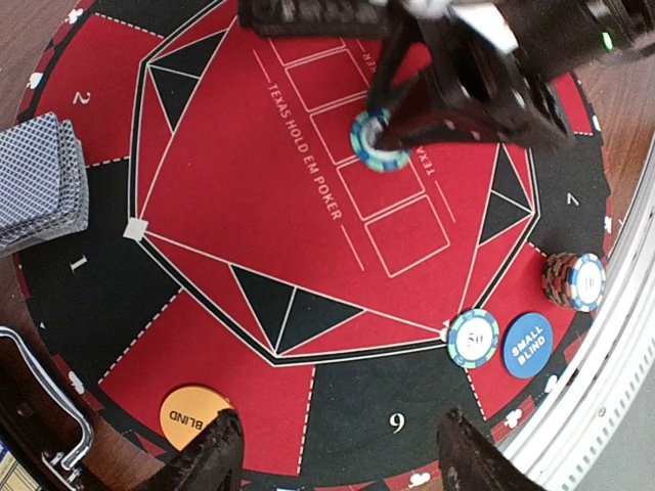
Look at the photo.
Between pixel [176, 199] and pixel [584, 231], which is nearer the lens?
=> pixel [176, 199]
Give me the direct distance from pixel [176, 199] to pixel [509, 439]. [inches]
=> 11.4 in
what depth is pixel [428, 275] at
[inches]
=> 8.1 in
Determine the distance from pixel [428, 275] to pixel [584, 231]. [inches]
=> 6.0 in
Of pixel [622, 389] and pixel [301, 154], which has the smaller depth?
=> pixel [301, 154]
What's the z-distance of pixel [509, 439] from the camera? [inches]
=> 8.6 in
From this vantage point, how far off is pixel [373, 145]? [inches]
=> 7.6 in
